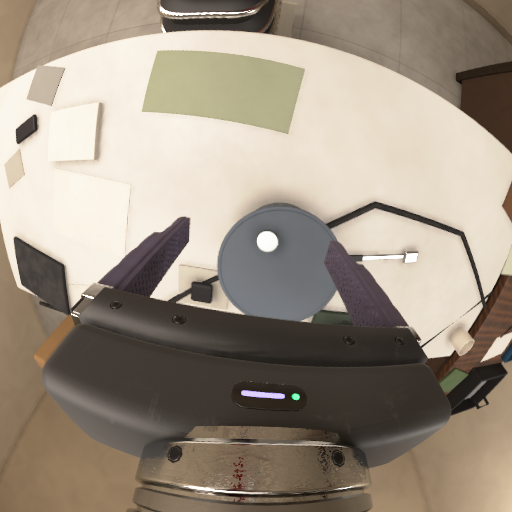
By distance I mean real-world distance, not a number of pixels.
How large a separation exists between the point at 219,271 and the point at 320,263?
0.163 metres

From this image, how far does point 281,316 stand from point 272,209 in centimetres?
18.4

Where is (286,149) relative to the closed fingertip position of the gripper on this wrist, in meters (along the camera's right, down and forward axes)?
(0.062, -0.213, 0.247)

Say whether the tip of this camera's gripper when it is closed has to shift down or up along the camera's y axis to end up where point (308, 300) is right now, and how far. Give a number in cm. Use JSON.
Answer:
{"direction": "down", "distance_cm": 8.9}

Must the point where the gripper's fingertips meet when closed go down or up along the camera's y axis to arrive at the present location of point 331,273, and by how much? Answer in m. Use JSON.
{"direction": "down", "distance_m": 0.029}

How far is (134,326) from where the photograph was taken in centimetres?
6.3

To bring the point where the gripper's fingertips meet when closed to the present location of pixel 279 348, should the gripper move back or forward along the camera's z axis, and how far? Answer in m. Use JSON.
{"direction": "back", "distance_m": 0.141}

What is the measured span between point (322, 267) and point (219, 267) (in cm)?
16.5

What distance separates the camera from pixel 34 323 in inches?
67.16

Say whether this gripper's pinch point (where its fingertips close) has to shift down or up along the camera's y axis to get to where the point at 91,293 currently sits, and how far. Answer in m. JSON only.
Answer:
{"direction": "down", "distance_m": 0.031}

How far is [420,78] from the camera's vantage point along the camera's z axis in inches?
33.33

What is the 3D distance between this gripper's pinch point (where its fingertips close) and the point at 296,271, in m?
0.171

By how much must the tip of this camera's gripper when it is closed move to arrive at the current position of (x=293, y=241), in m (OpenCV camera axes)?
(0.054, -0.008, 0.140)

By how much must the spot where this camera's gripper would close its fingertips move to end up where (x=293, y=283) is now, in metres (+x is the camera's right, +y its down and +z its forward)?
(0.058, 0.059, 0.162)

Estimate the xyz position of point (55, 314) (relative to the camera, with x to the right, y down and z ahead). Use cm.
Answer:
(-211.5, 61.7, 173.8)

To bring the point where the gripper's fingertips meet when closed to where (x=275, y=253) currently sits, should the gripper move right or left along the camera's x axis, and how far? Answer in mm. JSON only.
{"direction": "right", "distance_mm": 27}

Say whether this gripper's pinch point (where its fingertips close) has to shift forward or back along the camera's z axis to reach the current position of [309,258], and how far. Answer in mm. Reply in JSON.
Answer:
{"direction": "forward", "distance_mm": 147}

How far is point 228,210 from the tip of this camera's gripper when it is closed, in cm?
32.9

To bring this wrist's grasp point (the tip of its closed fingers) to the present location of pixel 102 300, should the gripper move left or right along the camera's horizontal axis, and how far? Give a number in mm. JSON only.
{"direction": "left", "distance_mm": 58}

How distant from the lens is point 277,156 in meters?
0.462
